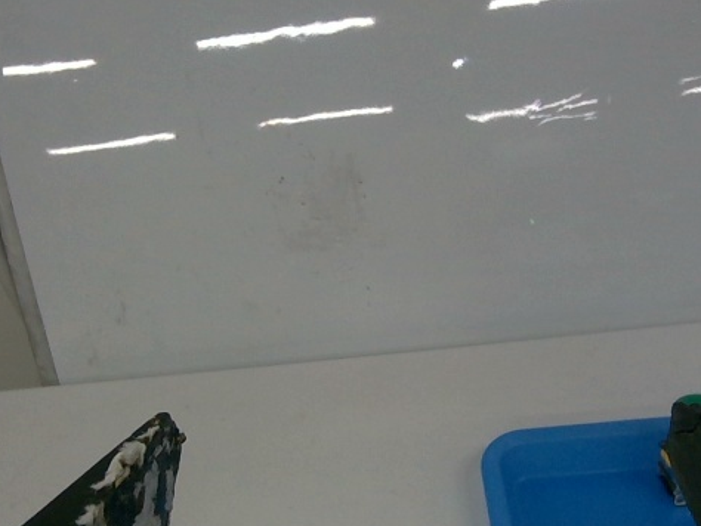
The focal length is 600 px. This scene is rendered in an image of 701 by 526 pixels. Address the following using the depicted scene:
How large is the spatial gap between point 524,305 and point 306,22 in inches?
13.66

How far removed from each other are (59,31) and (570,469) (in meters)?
0.598

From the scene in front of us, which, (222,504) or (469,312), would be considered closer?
(222,504)

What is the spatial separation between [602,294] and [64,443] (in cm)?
54.5

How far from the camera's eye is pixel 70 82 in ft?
1.954

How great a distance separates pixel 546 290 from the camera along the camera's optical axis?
0.598m

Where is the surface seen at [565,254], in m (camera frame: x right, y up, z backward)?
(0.216, 0.008, -0.589)

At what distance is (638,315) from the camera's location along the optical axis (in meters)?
0.594

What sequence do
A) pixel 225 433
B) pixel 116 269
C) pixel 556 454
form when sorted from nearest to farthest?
pixel 556 454 < pixel 225 433 < pixel 116 269

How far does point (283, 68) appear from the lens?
22.70 inches

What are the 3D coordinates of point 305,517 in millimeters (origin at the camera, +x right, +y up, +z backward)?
(-34, -194, -443)

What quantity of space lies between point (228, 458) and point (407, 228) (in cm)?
27.6

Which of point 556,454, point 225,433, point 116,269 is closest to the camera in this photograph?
point 556,454

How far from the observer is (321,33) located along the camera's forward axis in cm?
56.6

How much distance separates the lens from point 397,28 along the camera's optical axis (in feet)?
1.835

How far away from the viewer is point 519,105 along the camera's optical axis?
56.3 centimetres

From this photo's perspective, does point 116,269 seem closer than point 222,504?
No

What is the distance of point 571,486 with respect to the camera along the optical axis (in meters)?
0.421

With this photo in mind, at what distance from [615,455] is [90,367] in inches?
21.22

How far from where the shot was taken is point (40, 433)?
1.898 feet

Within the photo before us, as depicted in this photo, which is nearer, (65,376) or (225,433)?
(225,433)

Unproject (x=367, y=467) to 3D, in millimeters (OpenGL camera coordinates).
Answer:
(14, -167, -475)

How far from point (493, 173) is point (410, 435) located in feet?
0.863
